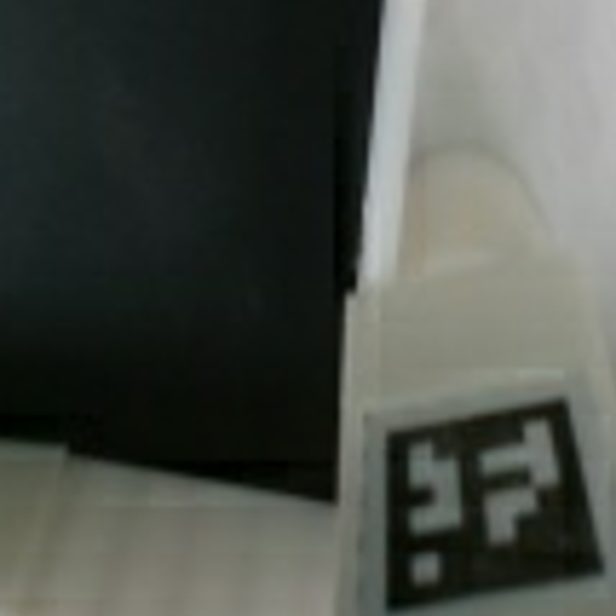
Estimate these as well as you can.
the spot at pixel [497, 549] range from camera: 0.084 meters
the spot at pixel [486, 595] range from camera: 0.081 meters
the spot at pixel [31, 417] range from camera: 0.159 meters
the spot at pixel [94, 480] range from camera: 0.156 meters
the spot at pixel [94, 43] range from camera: 0.143 meters
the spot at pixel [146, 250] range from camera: 0.150 meters
